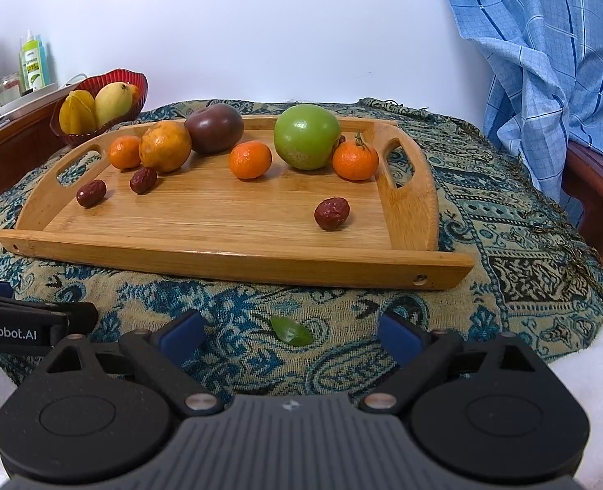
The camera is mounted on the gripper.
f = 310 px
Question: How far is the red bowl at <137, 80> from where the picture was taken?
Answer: 498 mm.

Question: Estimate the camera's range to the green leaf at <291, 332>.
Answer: 157 mm.

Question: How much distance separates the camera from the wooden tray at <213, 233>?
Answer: 204 mm.

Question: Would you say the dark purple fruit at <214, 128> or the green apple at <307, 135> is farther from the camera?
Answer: The dark purple fruit.

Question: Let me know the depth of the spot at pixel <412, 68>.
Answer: 575 mm.

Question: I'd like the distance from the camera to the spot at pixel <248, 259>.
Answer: 162 mm.

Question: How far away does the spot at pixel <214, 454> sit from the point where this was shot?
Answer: 42 mm.

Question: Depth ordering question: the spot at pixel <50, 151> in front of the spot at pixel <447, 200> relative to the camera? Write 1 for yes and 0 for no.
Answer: 0

